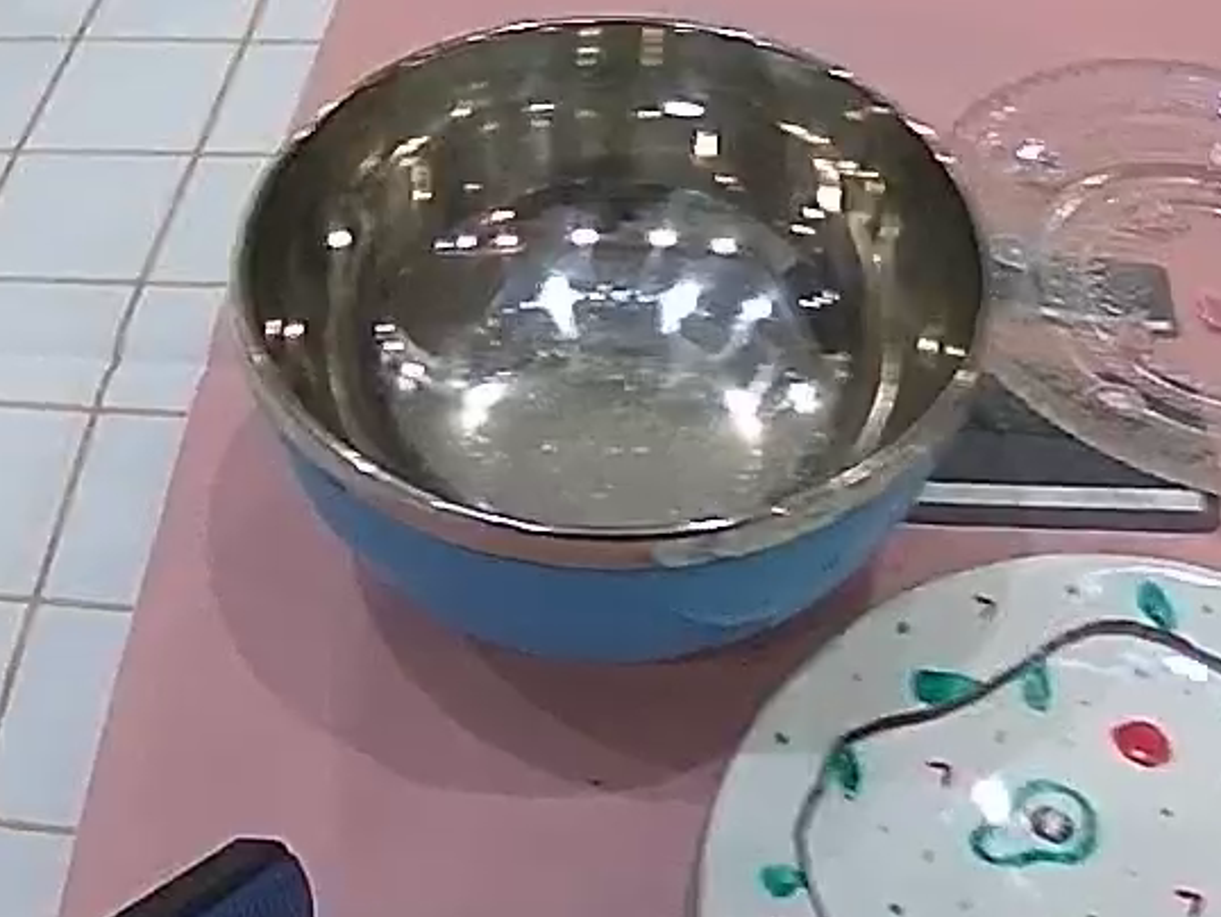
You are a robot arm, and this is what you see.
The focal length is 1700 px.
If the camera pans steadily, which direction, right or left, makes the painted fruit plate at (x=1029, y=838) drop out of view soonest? Left
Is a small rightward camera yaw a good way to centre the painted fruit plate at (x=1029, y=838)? Yes
